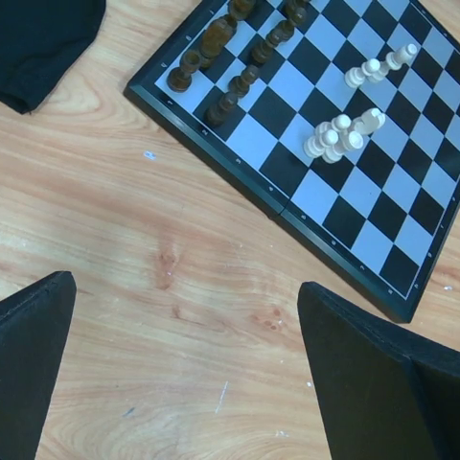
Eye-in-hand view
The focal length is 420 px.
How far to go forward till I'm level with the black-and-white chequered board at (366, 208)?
5.9 in

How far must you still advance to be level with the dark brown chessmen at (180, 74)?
7.0 in

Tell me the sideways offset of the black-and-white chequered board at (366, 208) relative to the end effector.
5.6 in to the right

